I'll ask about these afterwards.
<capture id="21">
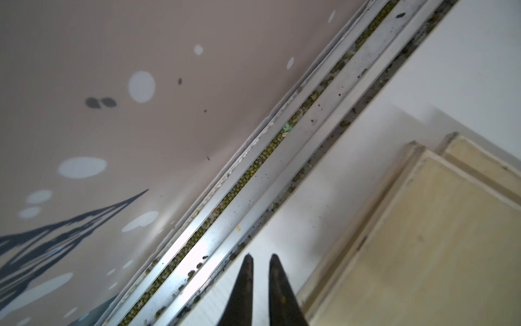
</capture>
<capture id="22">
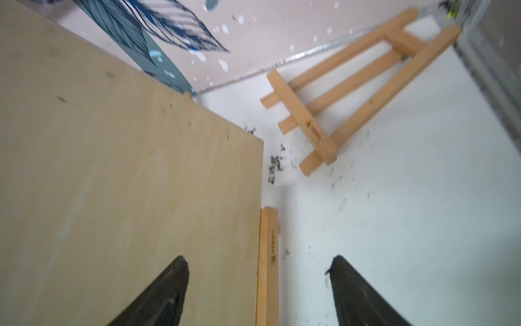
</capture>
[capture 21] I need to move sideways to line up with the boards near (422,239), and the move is 9 cm right.
